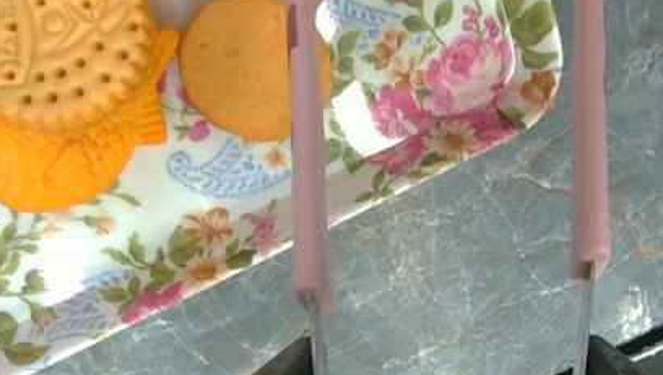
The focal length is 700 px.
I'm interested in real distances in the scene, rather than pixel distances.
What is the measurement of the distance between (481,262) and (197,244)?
103 mm

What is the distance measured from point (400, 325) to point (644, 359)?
122mm

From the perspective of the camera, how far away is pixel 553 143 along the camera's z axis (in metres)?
0.25

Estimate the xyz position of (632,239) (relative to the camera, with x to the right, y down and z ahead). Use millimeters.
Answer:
(124, 21, 274)

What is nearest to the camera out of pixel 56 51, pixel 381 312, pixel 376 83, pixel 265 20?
pixel 56 51

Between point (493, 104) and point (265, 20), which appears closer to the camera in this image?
point (265, 20)

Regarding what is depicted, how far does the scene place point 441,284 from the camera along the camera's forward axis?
25.9 cm

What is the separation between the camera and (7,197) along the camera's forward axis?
198mm

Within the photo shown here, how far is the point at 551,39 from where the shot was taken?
22.3cm

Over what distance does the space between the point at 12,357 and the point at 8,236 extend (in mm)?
36

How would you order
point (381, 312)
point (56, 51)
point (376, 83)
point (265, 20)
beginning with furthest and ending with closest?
point (381, 312) > point (376, 83) > point (265, 20) > point (56, 51)

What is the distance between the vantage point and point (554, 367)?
28.3 centimetres

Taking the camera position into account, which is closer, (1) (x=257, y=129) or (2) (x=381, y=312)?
(1) (x=257, y=129)

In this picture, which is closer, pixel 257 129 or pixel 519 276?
pixel 257 129

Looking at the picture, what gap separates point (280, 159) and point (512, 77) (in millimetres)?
83

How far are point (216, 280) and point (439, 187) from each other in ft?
0.27

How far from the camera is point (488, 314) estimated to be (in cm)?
26.7

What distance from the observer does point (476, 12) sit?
0.23 m

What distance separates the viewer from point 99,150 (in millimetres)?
198

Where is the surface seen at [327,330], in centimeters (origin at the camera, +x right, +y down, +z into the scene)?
(-0.1, 5.1, 25.3)

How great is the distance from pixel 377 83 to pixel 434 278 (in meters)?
0.08

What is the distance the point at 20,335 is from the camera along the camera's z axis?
223 millimetres

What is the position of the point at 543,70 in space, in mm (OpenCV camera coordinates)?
(70, -39, 230)
